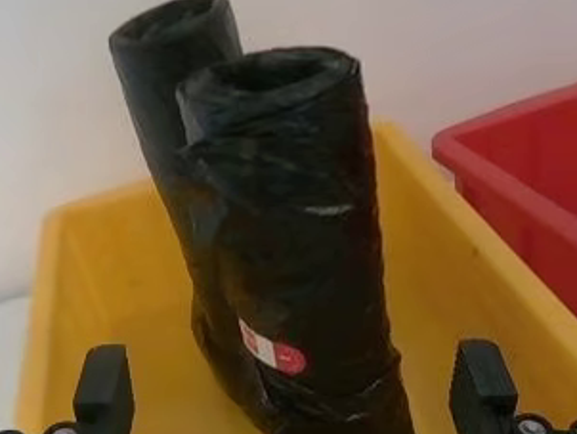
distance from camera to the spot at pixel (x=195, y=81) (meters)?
about 0.192 m
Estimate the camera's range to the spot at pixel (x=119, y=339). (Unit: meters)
about 0.392 m
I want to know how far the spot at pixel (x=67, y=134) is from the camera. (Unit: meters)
about 0.372 m
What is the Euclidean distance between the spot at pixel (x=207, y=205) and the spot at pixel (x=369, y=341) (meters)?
about 0.062 m
